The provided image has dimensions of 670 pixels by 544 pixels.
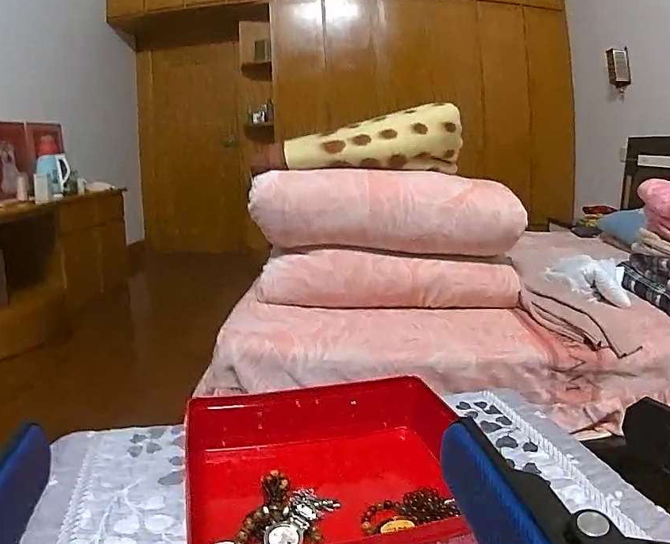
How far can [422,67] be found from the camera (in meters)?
3.270

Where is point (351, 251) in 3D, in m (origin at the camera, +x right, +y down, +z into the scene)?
(0.037, -0.047, 1.112)

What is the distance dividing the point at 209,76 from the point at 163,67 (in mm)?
430

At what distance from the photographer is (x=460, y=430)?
0.358 ft

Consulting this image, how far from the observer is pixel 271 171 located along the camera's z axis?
3.684 ft

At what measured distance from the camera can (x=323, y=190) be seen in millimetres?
1077

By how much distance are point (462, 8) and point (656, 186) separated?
8.546 ft

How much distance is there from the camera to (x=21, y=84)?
7.323 feet

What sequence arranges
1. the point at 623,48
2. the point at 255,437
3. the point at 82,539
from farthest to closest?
1. the point at 623,48
2. the point at 255,437
3. the point at 82,539

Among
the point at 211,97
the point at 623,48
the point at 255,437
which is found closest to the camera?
the point at 255,437

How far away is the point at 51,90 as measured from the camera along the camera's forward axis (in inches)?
101.10

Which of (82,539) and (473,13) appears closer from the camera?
(82,539)

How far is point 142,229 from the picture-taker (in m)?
3.984

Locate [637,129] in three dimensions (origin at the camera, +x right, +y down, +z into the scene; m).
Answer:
(1.894, -0.853, 2.491)

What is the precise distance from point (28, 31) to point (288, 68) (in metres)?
1.806

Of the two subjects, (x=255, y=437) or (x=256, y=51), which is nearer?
(x=255, y=437)

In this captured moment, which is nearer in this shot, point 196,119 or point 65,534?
point 65,534

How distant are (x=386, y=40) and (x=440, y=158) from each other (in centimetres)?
248.5

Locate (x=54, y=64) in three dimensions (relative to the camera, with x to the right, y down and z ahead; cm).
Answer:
(-174.4, -137.0, 255.6)

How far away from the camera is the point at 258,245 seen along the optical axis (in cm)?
396.4

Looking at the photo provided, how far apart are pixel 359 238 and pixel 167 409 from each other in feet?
2.886

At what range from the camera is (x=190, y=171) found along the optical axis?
389.9cm

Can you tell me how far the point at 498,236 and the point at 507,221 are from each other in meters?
0.041
